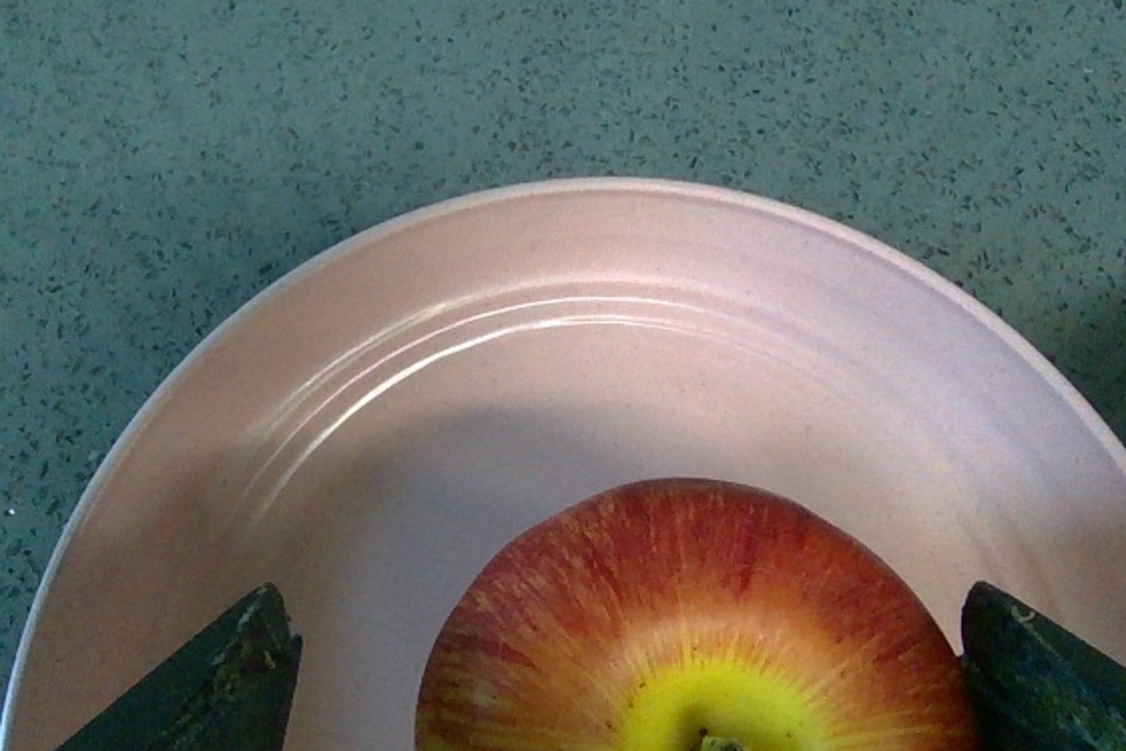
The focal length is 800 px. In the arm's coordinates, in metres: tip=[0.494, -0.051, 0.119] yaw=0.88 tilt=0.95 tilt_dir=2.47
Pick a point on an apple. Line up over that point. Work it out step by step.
Apple: at (687, 695)
Going straight down, the gripper lands at: (607, 596)
Gap right in the picture ≈ 0.008 m
Gap up in the picture ≈ -0.013 m
Picture right, in the arm's axes = (cos(yaw), sin(yaw)) = (cos(0.88), sin(0.88)) = (0.637, 0.771)
Picture up, in the arm's axes = (-sin(yaw), cos(yaw)) = (-0.771, 0.637)
Move = gap right × picture right + gap up × picture up = 0.008 × (0.637, 0.771) + (-0.013) × (-0.771, 0.637) = (0.015, -0.002) m
Target = tip + move = (0.494, -0.051) + (0.015, -0.002) = (0.509, -0.053) m
Distance to move = √(0.015² + (-0.002)²) = 0.015 m
Lined up before the move (within 0.02 m)? 0.015 < 0.02, so yes
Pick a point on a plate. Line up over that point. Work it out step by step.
Plate: at (504, 354)
Going straight down, the gripper lands at: (607, 596)
Gap right in the picture ≈ -0.017 m
Gap up in the picture ≈ 0.063 m
Picture right, in the arm's axes = (cos(yaw), sin(yaw)) = (cos(0.88), sin(0.88)) = (0.637, 0.771)
Picture up, in the arm's axes = (-sin(yaw), cos(yaw)) = (-0.771, 0.637)
Move = gap right × picture right + gap up × picture up = -0.017 × (0.637, 0.771) + 0.063 × (-0.771, 0.637) = (-0.059, 0.027) m
Target = tip + move = (0.494, -0.051) + (-0.059, 0.027) = (0.435, -0.024) m
Distance to move = √((-0.059)² + 0.027²) = 0.065 m
Lined up before the move (within 0.02 m)? 0.065 ≥ 0.02, so no
